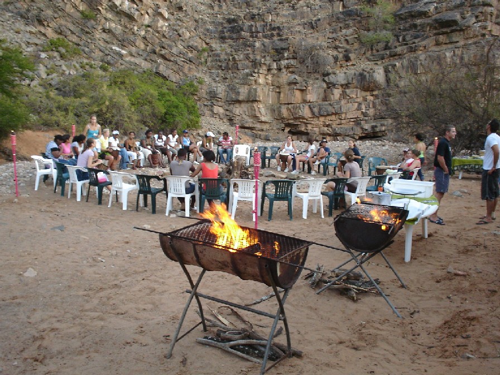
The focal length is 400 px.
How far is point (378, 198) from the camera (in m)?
6.312
